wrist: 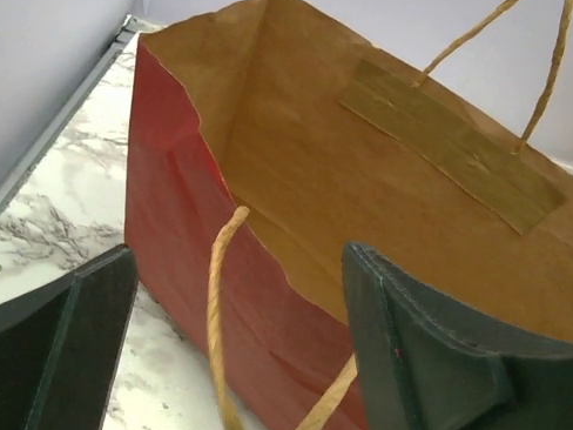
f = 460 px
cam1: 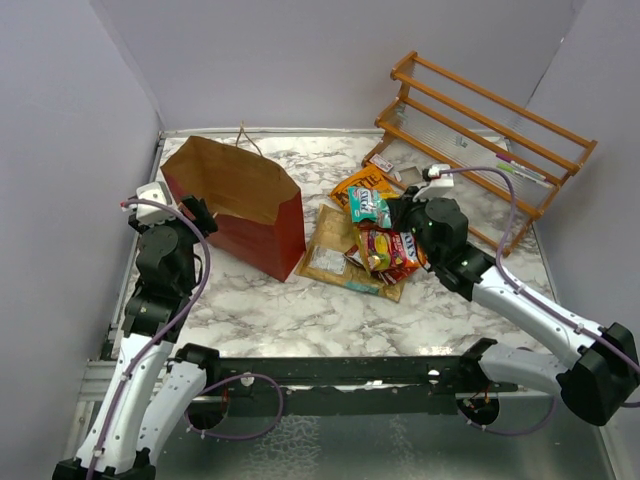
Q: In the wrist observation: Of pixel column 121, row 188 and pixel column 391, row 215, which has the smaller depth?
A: pixel column 391, row 215
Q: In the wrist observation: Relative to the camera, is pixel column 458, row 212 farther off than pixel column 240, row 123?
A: No.
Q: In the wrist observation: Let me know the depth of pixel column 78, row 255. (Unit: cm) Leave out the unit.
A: 43.7
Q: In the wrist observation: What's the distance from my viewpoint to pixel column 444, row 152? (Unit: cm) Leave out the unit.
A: 31.2
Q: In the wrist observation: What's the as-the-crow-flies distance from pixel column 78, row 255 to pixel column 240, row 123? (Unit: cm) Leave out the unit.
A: 20.5
